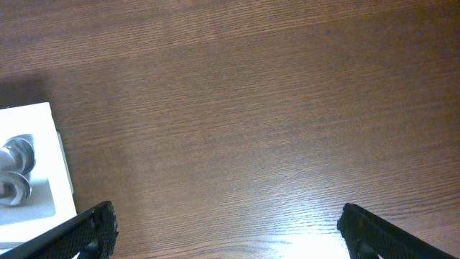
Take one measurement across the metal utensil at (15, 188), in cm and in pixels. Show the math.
True size ≈ 3.6 cm
Endpoints: (15, 173), (15, 205)
Size in the image = 205 − 173 = 32 px
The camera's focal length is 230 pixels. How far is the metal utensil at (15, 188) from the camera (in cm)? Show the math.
Depth = focal length × true size ÷ size in the image = 230 × 3.6 ÷ 32 = 25.9 cm
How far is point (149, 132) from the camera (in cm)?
28.9
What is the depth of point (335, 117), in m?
0.30
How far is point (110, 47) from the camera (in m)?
0.28
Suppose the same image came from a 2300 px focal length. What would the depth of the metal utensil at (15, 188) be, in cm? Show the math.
Depth = focal length × true size ÷ size in the image = 2300 × 3.6 ÷ 32 = 258.8 cm
